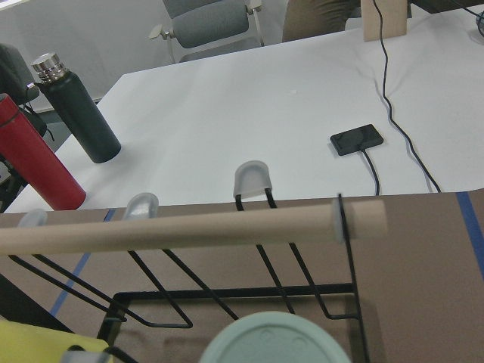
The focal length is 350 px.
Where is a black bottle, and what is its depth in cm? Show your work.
Position in the image: (61, 85)
Opposite edges: (61, 117), (90, 97)
Span in the image = sqrt((90 - 61)^2 + (117 - 97)^2) = 35 px
True span: about 6.9 cm
Depth = focal length * true span / span in the image = 350 * 6.9 / 35 = 69.0 cm
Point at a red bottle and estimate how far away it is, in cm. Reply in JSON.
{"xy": [26, 150], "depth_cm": 57.5}
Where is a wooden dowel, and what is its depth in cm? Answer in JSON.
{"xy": [296, 223], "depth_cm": 13.4}
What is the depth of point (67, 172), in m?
0.649
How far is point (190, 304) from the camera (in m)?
0.327
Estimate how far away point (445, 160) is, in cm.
51.0
